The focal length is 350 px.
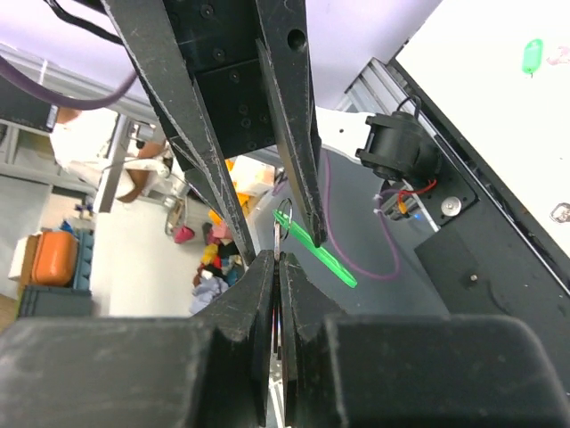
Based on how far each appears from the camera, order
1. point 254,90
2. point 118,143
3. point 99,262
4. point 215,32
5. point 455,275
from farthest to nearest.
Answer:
1. point 99,262
2. point 118,143
3. point 455,275
4. point 254,90
5. point 215,32

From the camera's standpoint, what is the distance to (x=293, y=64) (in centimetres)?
13.8

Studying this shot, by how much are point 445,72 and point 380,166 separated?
241 mm

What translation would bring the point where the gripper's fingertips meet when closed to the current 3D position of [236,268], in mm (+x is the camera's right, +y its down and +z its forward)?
(-332, 383, 2373)

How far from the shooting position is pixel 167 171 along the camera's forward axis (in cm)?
136.0

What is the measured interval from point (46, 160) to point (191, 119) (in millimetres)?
2979

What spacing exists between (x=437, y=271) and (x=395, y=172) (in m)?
0.161

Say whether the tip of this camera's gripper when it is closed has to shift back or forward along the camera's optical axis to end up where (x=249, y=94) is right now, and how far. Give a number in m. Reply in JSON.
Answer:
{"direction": "forward", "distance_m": 0.026}

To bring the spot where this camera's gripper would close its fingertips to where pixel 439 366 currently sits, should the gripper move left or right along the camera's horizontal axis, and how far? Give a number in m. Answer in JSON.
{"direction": "right", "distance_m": 0.017}

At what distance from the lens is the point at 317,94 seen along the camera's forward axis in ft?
2.489

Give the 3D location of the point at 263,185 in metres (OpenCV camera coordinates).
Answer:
(-0.053, -0.073, 0.925)

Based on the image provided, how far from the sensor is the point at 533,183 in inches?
17.22

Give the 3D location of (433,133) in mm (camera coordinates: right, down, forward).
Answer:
(248, -131, 576)

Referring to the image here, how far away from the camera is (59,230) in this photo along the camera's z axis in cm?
238.2

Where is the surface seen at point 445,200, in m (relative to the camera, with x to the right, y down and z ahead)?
(0.243, -0.019, 0.521)

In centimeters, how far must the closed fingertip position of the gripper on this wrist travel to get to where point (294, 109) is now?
6.1

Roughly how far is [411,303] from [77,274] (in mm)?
2227

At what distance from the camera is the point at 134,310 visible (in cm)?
222.9

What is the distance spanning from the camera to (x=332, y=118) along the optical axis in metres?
0.485

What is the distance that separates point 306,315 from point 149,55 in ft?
0.368

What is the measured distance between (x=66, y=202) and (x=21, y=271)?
77.4 centimetres

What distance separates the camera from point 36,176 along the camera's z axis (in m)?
2.557

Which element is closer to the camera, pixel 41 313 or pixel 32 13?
pixel 32 13

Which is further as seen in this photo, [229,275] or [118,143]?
[229,275]

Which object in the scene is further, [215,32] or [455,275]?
[455,275]

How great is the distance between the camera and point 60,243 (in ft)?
7.068

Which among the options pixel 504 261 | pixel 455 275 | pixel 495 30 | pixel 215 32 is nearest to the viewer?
pixel 215 32
